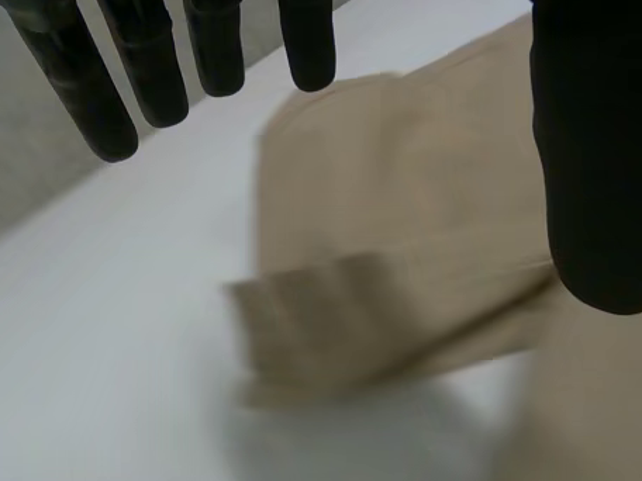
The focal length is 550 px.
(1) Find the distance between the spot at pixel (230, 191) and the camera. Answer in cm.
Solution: Depth: 46.0 cm.
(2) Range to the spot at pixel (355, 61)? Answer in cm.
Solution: It's 54.8 cm away.
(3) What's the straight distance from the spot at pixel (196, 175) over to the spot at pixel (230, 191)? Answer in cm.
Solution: ~7.2 cm
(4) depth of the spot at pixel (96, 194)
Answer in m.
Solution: The spot at pixel (96, 194) sits about 0.598 m away.
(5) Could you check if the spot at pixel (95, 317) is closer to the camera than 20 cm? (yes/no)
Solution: no
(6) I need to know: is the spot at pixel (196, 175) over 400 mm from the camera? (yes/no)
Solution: yes
